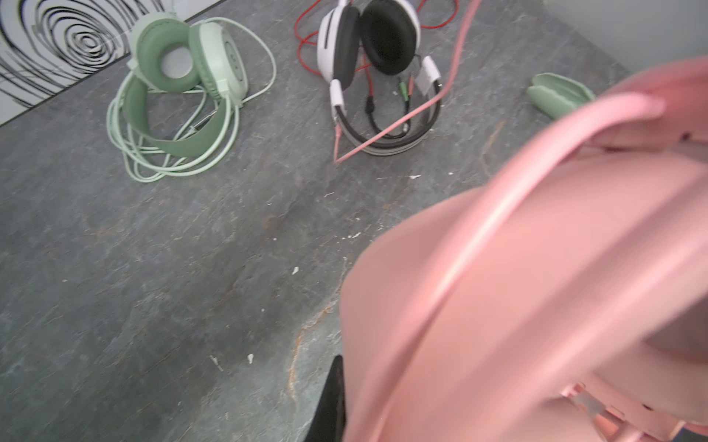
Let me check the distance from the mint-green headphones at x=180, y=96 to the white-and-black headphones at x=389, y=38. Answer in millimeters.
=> approximately 372 mm
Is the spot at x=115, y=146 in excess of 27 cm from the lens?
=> yes
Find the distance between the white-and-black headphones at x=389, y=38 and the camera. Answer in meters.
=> approximately 0.374 m
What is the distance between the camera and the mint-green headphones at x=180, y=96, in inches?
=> approximately 17.3 in
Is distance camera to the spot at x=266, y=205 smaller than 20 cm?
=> no
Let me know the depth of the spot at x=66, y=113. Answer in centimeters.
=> approximately 43.8 cm
